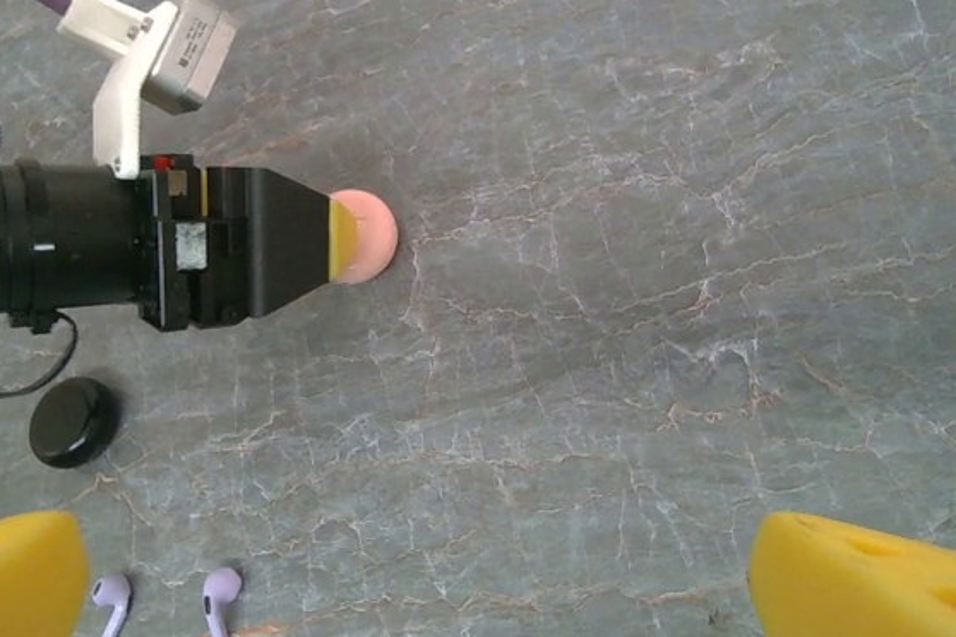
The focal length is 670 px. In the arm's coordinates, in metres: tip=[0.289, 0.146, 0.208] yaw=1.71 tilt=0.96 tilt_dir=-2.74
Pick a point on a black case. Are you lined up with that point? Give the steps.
Black case: at (74, 422)
Where the gripper would land if lowered straight down: (590, 590)
Gap right in the picture: about -0.253 m
Gap up in the picture: about 0.083 m
Picture right, in the arm's axes = (cos(yaw), sin(yaw)) = (cos(1.71), sin(1.71)) = (-0.139, 0.990)
Picture up, in the arm's axes = (-sin(yaw), cos(yaw)) = (-0.990, -0.139)
Move = gap right * picture right + gap up * picture up = -0.253 * (-0.139, 0.990) + 0.083 * (-0.990, -0.139) = (-0.047, -0.262) m
New position = tip + move = (0.289, 0.146) + (-0.047, -0.262) = (0.242, -0.116) m
Distance to move = sqrt((-0.047)^2 + (-0.262)^2) = 0.266 m
Lined up (within 0.02 m)? 0.266 >= 0.02, so no
